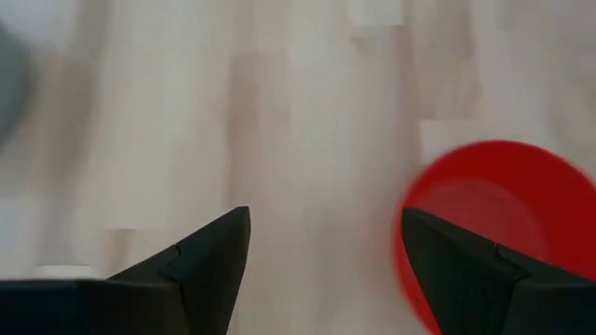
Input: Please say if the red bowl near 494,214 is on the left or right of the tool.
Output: right
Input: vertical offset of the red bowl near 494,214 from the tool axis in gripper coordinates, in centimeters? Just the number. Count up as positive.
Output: -4
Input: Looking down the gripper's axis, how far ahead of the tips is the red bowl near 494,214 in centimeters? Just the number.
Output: 8
